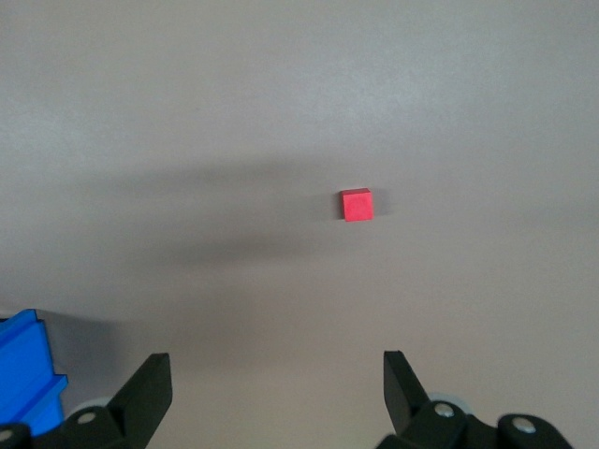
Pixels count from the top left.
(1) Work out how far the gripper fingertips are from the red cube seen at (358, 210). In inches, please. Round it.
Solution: Roughly 13 inches.
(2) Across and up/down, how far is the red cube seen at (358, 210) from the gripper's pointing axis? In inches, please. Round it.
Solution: 3 inches to the right, 2 inches up.
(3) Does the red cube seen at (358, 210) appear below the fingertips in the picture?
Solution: No.
